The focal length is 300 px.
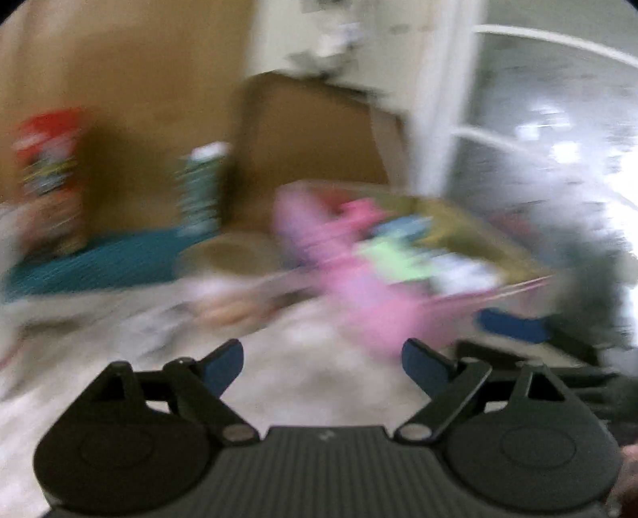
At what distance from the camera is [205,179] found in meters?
0.394

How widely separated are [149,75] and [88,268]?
287 millimetres

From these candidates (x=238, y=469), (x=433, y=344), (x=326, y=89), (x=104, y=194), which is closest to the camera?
(x=238, y=469)

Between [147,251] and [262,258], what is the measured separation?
193 mm

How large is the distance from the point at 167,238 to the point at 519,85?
0.703 m

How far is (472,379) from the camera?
0.254ft

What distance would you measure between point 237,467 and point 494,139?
0.667m

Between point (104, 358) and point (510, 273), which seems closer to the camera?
point (104, 358)

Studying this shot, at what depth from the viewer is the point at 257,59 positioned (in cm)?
40.2

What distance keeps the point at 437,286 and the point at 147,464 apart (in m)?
0.317

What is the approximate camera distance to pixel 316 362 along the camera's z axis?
0.226 meters

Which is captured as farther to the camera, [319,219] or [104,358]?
[319,219]

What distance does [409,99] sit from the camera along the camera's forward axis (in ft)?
1.917

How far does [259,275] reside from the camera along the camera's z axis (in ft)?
0.753

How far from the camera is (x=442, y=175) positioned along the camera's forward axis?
63.3cm

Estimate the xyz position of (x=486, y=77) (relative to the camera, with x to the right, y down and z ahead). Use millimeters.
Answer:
(361, -406, 487)

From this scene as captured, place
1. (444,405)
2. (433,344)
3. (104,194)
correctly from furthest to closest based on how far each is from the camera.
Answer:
(104,194) → (433,344) → (444,405)

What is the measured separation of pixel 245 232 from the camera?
44.4 centimetres

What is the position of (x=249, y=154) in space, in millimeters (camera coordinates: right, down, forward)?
(-116, -174, 464)

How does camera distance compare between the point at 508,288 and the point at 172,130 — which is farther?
the point at 172,130

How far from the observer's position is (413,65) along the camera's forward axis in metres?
0.541

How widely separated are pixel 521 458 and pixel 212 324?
0.236 meters

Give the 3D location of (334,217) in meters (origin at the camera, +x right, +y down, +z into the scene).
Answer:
(0.027, -0.071, 0.501)
